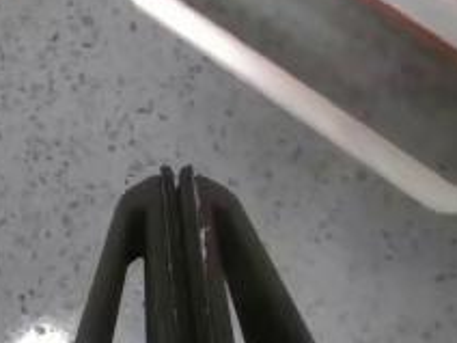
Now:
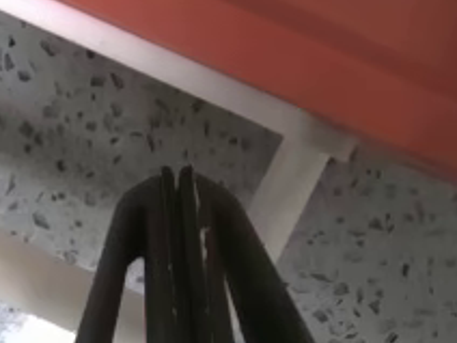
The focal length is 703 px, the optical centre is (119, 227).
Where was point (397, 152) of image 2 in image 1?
out of view
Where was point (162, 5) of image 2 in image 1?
out of view
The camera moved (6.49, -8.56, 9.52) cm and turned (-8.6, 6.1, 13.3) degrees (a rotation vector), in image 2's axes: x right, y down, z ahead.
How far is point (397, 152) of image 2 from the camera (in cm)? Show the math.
Same point in image 1: out of view, so can't triangulate
Estimated depth ≈ 8.8 cm
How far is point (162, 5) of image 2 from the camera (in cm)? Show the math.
Same point in image 1: out of view, so can't triangulate
Estimated depth ≈ 8.5 cm
